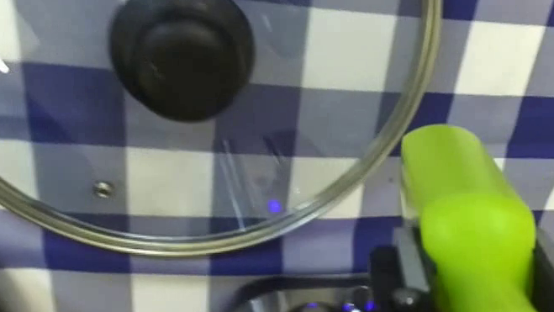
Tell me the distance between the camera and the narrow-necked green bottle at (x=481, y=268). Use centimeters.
14.2
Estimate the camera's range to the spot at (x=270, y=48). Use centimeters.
31.1
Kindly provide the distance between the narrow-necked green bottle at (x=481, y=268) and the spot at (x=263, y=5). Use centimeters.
19.4
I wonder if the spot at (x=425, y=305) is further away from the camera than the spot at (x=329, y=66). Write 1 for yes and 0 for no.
0
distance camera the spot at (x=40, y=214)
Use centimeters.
33.7
